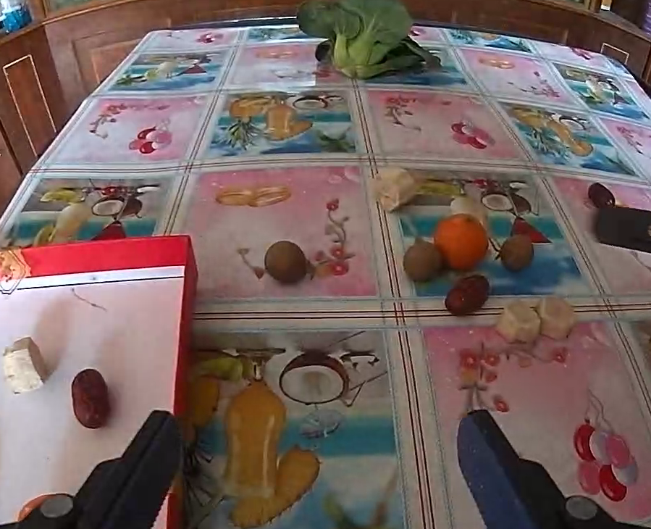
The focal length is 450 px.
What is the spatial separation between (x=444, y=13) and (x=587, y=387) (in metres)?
1.284

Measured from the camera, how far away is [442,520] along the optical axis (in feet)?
0.527

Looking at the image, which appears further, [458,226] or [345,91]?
[345,91]

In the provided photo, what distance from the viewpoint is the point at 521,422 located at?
0.635 feet

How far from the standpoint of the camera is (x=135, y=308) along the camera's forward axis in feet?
0.733

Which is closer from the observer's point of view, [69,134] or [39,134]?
[69,134]

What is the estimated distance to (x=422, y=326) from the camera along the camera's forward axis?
0.234 m

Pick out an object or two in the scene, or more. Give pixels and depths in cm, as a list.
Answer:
- red date (89, 398): 16.9 cm
- red box (90, 256): 22.7 cm
- leafy green vegetable (366, 32): 42.4 cm

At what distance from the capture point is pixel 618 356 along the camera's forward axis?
0.219m

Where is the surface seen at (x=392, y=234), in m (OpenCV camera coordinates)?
(0.043, -0.020, 0.285)

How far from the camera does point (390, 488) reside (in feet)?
0.565

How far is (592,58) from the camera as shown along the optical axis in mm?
569

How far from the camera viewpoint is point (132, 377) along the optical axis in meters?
0.194

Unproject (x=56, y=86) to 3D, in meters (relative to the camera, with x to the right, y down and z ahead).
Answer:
(-0.870, -0.602, 1.182)

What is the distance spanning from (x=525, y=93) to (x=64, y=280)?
500mm

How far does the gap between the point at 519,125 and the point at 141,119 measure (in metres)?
0.370

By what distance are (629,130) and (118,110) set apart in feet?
1.907

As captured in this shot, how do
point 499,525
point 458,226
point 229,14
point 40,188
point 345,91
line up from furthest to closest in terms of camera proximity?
point 229,14 > point 345,91 > point 40,188 > point 458,226 > point 499,525
